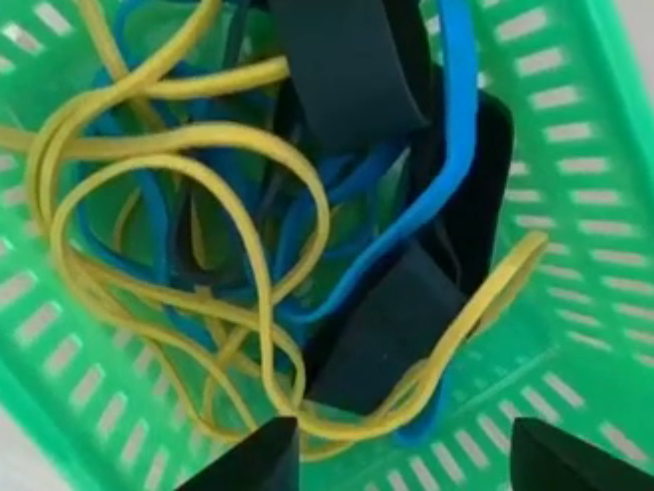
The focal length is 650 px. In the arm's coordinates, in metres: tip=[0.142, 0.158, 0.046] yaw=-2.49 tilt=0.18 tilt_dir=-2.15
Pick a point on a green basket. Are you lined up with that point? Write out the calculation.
Green basket: pixel (605, 358)
Where the gripper would land: (371, 371)
Offset right in the picture ~ 0.059 m
Offset up in the picture ~ -0.001 m
Picture right, in the arm's axes = (cos(yaw), sin(yaw)) = (cos(-2.49), sin(-2.49)) = (-0.795, -0.606)
Picture up, in the arm's axes = (-sin(yaw), cos(yaw)) = (0.606, -0.795)
Move = offset right * picture right + offset up * picture up = 0.059 * (-0.795, -0.606) + (-0.001) * (0.606, -0.795) = (-0.048, -0.035) m
New position = tip + move = (0.142, 0.158) + (-0.048, -0.035) = (0.094, 0.123) m
Length of the move = sqrt((-0.048)**2 + (-0.035)**2) = 0.059 m
Lined up (within 0.02 m)? 0.059 >= 0.02, so no
